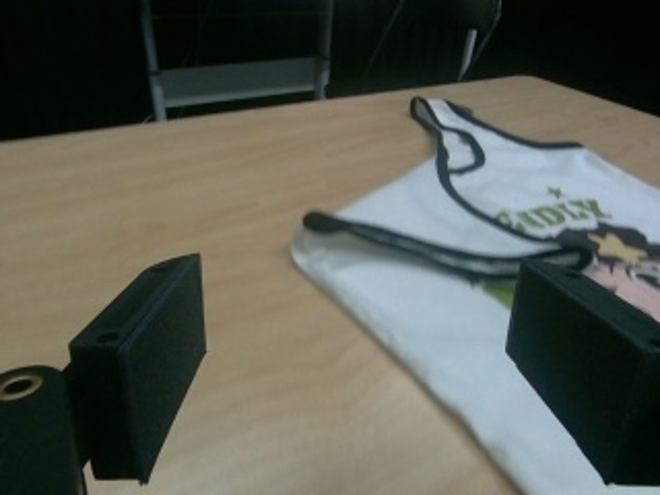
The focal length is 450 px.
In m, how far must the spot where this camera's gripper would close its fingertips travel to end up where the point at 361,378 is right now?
0.121

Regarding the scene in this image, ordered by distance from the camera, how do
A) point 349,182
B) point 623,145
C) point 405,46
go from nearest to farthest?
point 349,182 < point 623,145 < point 405,46

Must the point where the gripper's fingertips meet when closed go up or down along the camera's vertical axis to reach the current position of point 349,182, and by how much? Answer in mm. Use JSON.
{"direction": "up", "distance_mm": 63}

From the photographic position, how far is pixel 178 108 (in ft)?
6.519

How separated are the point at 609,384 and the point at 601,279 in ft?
0.848

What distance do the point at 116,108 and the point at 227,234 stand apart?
190.3cm

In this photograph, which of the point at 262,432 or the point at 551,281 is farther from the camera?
the point at 262,432

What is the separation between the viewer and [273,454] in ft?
0.606

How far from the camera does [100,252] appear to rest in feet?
0.930

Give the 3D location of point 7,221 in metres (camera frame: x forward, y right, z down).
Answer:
(0.303, -0.226, -0.018)

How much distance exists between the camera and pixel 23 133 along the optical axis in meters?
1.815

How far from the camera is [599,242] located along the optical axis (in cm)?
33.3

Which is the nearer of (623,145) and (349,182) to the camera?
(349,182)

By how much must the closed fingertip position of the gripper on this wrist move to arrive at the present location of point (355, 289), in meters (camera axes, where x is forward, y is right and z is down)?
(0.152, 0.010, 0.017)

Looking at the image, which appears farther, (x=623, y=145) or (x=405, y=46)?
(x=405, y=46)

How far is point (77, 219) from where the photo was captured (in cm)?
31.1

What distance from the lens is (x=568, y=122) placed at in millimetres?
554

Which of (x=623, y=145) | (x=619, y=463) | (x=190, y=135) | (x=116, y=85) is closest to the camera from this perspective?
(x=619, y=463)

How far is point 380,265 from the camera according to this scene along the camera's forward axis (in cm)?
28.9

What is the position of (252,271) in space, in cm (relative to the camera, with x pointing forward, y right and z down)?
(28.0, -4.9, 1.5)

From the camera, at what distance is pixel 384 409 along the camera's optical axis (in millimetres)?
207

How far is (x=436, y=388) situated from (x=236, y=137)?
1.071 ft

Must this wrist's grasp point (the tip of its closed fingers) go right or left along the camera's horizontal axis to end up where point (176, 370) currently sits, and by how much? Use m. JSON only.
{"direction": "left", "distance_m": 0.034}

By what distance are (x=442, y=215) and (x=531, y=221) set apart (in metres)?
0.070

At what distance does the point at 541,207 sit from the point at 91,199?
0.356 metres

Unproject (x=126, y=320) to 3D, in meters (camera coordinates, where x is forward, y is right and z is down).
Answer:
(0.070, -0.032, 0.012)
